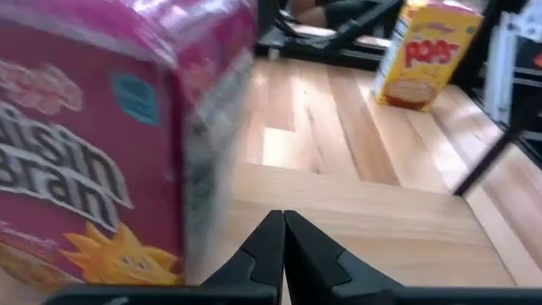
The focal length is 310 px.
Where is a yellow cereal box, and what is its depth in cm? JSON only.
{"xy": [438, 24], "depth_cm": 33.4}
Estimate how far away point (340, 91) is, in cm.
41.5
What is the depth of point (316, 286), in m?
0.066
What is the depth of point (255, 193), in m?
0.190
